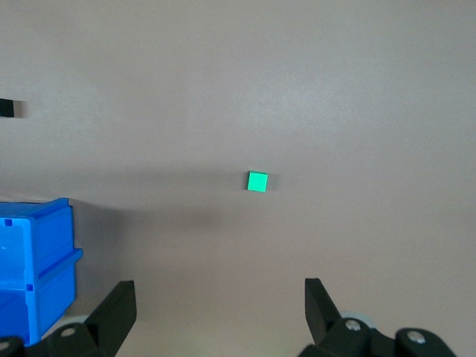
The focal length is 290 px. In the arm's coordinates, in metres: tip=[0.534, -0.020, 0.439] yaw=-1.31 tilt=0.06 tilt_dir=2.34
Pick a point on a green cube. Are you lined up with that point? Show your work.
Green cube: at (258, 178)
Going straight down, the gripper lands at: (244, 177)
Gap right in the picture ≈ 0.029 m
Gap up in the picture ≈ 0.001 m
Picture right, in the arm's axes = (cos(yaw), sin(yaw)) = (cos(-1.31), sin(-1.31)) = (0.258, -0.966)
Picture up, in the arm's axes = (-sin(yaw), cos(yaw)) = (0.966, 0.258)
Move = gap right × picture right + gap up × picture up = 0.029 × (0.258, -0.966) + 0.001 × (0.966, 0.258) = (0.008, -0.028) m
Target = tip + move = (0.534, -0.020) + (0.008, -0.028) = (0.542, -0.048) m
Distance to move = √(0.008² + (-0.028)²) = 0.029 m
Lined up (within 0.02 m)? 0.029 ≥ 0.02, so no
